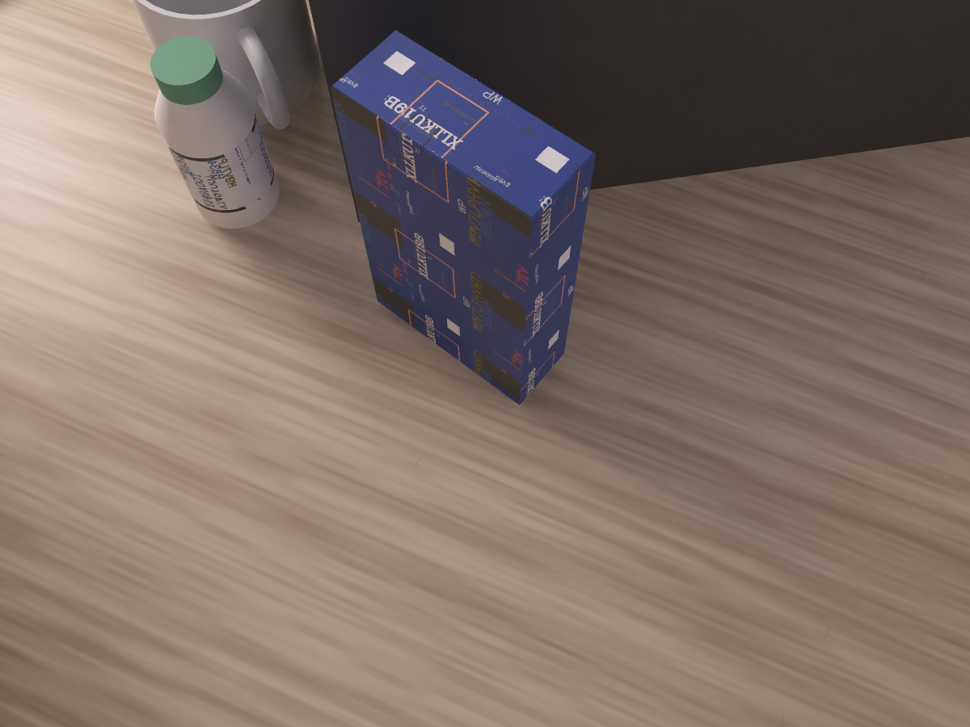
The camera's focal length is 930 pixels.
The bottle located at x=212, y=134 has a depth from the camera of 45 cm.
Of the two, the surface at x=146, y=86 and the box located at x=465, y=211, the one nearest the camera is the box located at x=465, y=211.
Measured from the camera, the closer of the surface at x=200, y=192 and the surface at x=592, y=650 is the surface at x=592, y=650.
